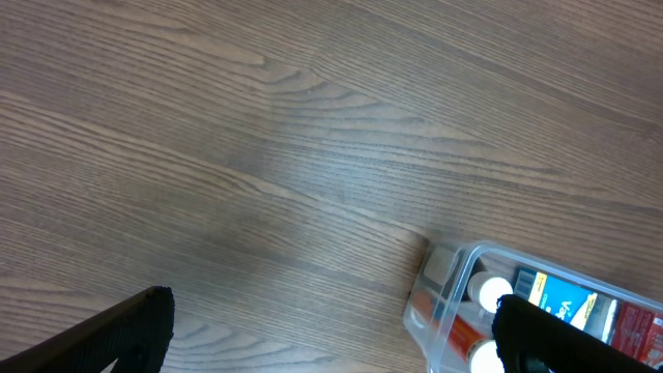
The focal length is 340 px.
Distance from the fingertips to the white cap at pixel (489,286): 22.2 centimeters.
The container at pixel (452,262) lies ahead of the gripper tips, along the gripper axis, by 18.4 centimeters.
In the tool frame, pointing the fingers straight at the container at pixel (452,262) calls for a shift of 11.3 centimeters right and 13.2 centimeters down.
